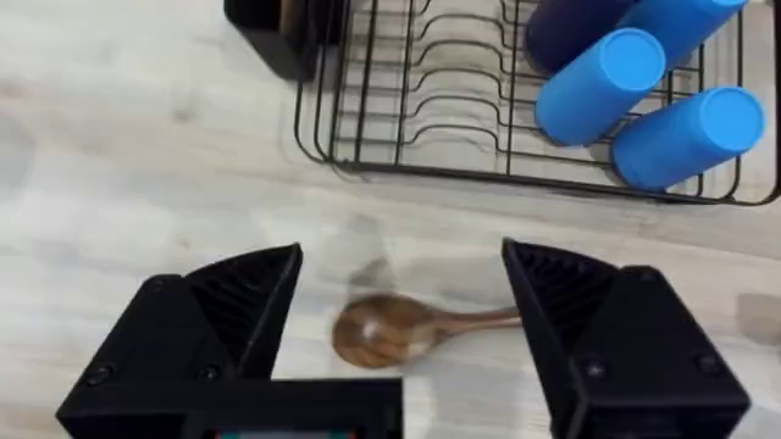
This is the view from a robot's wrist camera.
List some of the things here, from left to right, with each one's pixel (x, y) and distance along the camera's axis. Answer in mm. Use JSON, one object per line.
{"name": "wooden spoon", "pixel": [377, 331], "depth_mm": 416}
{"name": "black wire dish rack", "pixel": [427, 88], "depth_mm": 458}
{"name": "dark blue cup", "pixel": [558, 32], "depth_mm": 391}
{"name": "blue cup", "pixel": [581, 103], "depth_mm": 367}
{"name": "blue cup", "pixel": [664, 148], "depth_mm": 364}

